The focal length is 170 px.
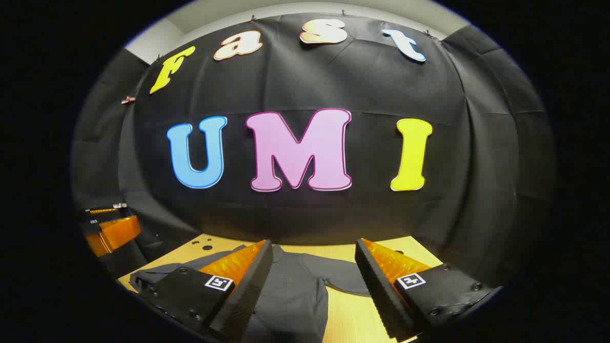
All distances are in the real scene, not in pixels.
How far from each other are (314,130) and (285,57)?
1.276 feet

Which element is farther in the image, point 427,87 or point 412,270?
point 427,87

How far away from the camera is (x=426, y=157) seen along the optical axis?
1.872 ft

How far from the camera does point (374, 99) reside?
21.22 inches

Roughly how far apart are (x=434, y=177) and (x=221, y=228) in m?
1.043

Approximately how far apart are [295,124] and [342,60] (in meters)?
0.368

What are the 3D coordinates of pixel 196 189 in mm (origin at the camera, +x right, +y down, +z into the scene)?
(-495, 92, 631)

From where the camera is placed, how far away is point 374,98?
0.538 metres

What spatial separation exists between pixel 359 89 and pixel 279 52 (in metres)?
0.379

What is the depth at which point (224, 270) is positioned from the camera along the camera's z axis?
3.25 inches

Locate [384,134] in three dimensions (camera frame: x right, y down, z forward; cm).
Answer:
(30.2, -16.3, 56.4)

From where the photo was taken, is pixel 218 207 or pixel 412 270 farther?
pixel 218 207

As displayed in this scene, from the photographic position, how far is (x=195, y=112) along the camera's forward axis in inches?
21.52

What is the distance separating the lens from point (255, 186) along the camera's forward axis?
2.073 feet

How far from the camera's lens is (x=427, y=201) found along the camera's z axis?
0.613 metres

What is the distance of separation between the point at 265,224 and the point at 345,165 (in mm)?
444

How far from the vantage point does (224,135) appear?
586 millimetres

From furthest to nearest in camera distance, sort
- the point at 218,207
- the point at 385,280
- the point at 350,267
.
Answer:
the point at 218,207, the point at 350,267, the point at 385,280

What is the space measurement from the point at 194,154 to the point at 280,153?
385 mm

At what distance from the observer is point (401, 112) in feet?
1.770

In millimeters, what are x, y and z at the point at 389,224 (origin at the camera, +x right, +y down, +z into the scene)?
(385, 277, 652)

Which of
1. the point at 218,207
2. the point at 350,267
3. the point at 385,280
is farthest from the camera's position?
the point at 218,207
